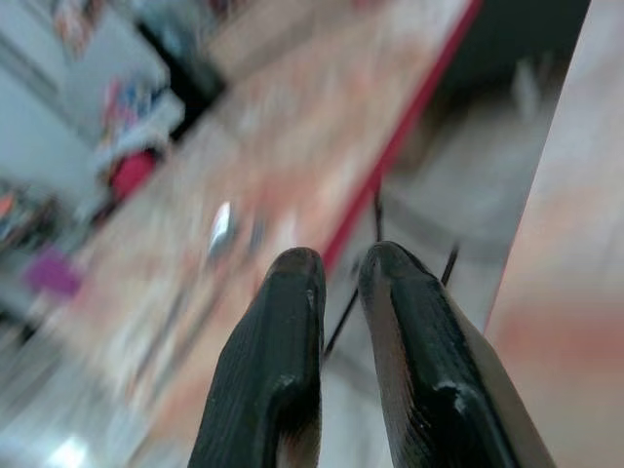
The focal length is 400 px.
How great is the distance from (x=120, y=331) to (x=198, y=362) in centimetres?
16.5

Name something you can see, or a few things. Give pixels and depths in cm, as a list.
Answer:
- red-edged side table [244,165]: 58.9 cm

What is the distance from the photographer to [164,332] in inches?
13.83

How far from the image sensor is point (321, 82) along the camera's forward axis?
69.1 cm

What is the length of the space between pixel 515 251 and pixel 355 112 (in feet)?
1.088

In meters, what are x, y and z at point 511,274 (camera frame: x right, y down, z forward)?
(0.093, 0.019, 0.185)

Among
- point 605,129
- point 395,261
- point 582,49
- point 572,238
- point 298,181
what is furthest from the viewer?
point 298,181

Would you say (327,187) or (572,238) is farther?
(327,187)

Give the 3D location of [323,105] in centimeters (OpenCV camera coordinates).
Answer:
(1.2, -18.8, 57.7)

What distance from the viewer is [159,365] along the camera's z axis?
0.318 metres

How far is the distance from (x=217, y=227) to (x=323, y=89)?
1.085 ft

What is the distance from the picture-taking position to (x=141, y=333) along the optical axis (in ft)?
1.231

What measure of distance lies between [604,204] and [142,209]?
785 mm

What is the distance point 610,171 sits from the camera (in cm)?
19.2

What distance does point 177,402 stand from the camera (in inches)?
10.67

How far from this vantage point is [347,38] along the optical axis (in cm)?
82.9

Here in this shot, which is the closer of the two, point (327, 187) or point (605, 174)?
point (605, 174)

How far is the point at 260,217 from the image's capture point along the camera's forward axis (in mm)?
410
